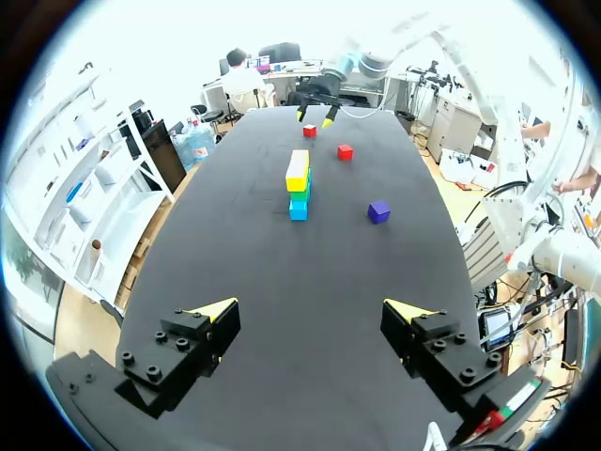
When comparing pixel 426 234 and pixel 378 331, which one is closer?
pixel 378 331

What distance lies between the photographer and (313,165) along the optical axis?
48.6 centimetres

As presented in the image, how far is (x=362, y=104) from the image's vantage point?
225.8 centimetres

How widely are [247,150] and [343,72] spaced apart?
0.394 meters

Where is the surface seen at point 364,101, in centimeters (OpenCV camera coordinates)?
(80.4, -188.5, 236.9)

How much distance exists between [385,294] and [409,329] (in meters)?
0.238

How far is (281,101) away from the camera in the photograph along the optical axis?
8.602 feet

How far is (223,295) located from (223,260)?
0.067 m

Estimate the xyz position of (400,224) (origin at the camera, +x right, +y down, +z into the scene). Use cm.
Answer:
(18.1, -1.2, 36.6)

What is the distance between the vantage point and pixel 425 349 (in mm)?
53

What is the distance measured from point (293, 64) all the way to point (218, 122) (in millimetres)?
1366

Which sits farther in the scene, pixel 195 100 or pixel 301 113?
pixel 195 100

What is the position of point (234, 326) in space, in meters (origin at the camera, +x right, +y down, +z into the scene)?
(-0.042, 0.053, 0.094)

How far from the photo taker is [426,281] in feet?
0.952

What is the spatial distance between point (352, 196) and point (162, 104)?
2579mm

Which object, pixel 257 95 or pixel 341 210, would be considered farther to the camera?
pixel 257 95

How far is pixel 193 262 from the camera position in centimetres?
32.9

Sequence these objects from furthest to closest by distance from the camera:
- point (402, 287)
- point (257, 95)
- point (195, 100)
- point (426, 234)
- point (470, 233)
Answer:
point (195, 100) → point (257, 95) → point (470, 233) → point (426, 234) → point (402, 287)

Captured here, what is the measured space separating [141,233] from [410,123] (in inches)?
122.55

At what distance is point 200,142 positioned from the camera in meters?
1.781

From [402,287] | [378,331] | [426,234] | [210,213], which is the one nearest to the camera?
[378,331]

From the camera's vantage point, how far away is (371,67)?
0.413m

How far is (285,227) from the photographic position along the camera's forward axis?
0.371 meters
